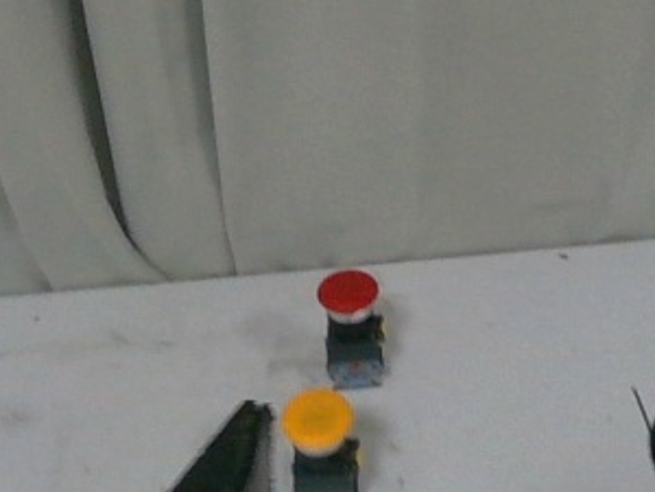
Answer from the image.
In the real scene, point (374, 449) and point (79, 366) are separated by 21.8 cm, point to point.
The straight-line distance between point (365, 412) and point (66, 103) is 26.7 cm.
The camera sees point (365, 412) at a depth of 55.5 cm.
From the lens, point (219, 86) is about 52.3 cm away.
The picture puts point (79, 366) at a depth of 61.1 cm.
